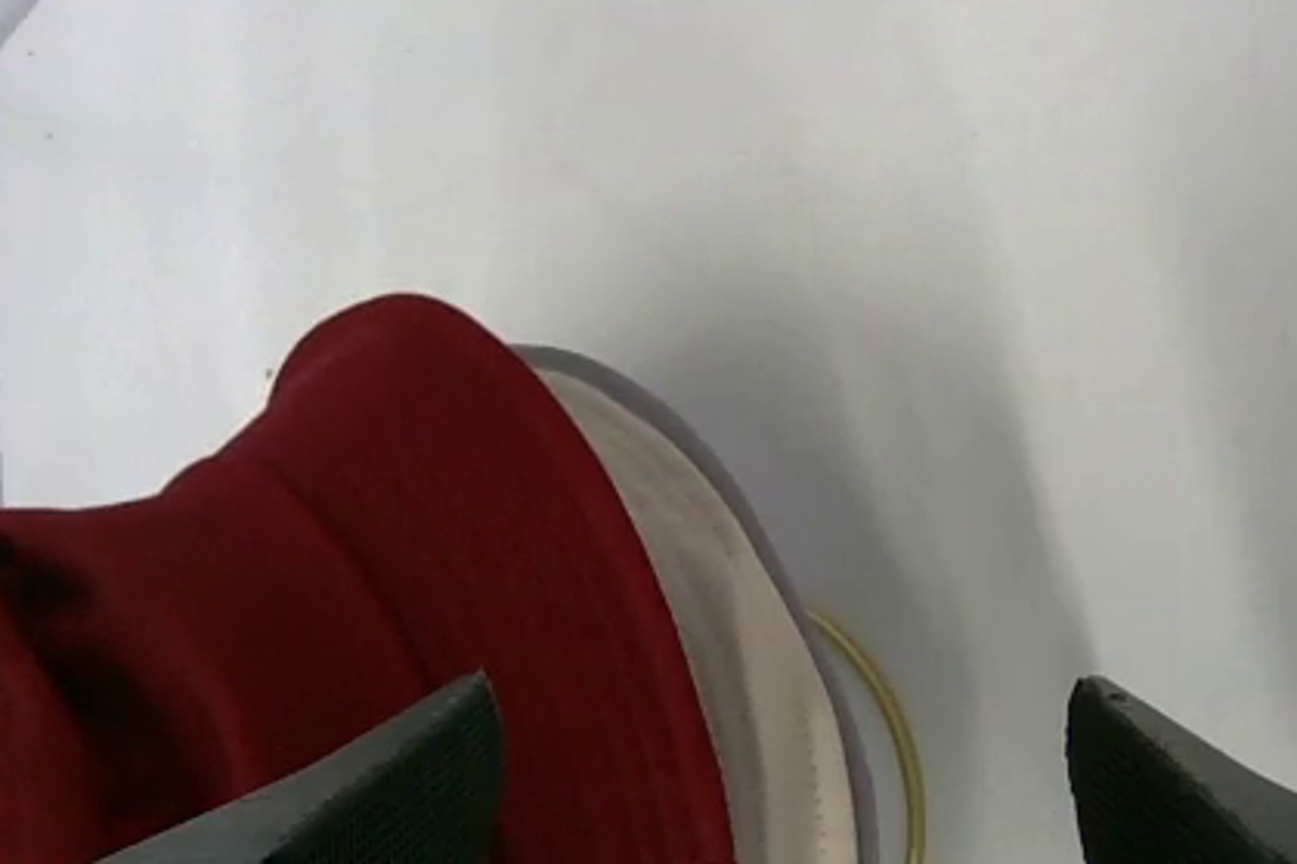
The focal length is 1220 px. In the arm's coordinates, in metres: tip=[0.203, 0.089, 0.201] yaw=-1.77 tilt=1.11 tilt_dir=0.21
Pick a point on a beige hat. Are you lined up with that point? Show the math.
Beige hat: at (778, 834)
Where the gripper would land if it went straight down: (1273, 670)
Gap right in the image ≈ -0.063 m
Gap up in the image ≈ -0.031 m
Image right, in the arm's axes = (cos(yaw), sin(yaw)) = (cos(-1.77), sin(-1.77)) = (-0.198, -0.980)
Image up, in the arm's axes = (-sin(yaw), cos(yaw)) = (0.980, -0.198)
Move = gap right * image right + gap up * image up = -0.063 * (-0.198, -0.980) + (-0.031) * (0.980, -0.198) = (-0.018, 0.068) m
Target = tip + move = (0.203, 0.089) + (-0.018, 0.068) = (0.185, 0.157) m
Length of the move = sqrt((-0.018)^2 + 0.068^2) = 0.070 m
Lined up (within 0.02 m)? 0.070 >= 0.02, so no
